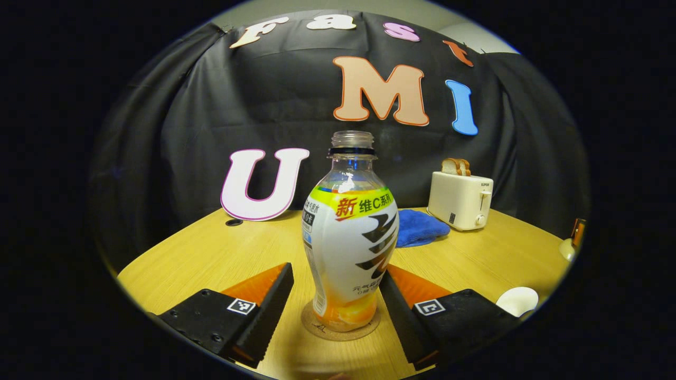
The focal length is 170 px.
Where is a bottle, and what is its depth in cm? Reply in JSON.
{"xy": [350, 214], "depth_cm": 8.3}
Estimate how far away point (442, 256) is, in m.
0.256
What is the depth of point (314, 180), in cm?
56.8
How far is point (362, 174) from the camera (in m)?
0.096
